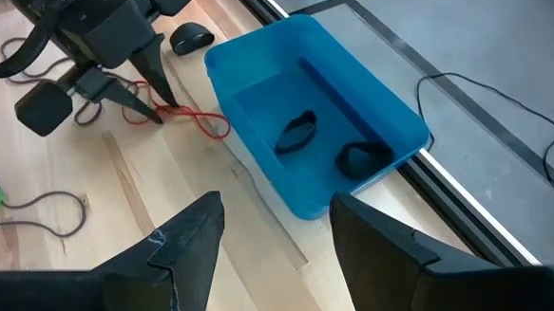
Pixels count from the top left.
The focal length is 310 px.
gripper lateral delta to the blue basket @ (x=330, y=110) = right: 7.4 centimetres
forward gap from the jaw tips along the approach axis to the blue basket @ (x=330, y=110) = 23.7 centimetres
